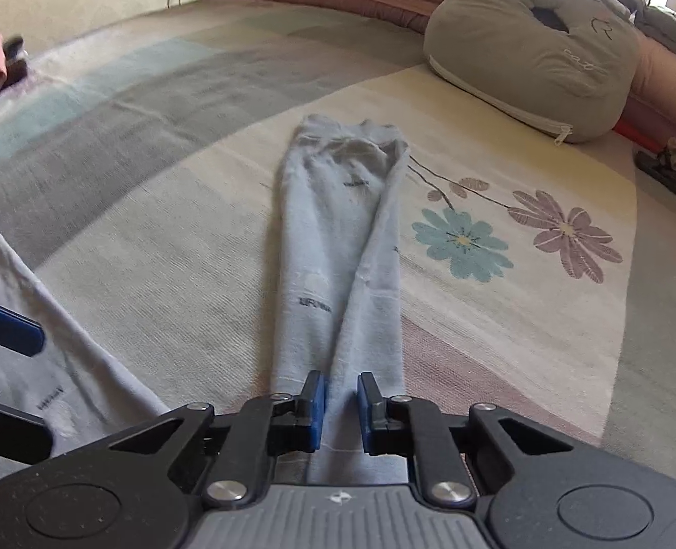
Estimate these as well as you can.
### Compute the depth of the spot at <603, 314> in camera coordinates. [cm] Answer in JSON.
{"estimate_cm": 21.9}

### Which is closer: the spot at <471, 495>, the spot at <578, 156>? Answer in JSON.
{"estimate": "spot at <471, 495>"}

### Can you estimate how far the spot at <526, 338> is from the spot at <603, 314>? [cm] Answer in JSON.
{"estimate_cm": 7.8}

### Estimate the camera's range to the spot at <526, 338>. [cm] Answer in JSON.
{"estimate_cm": 20.3}

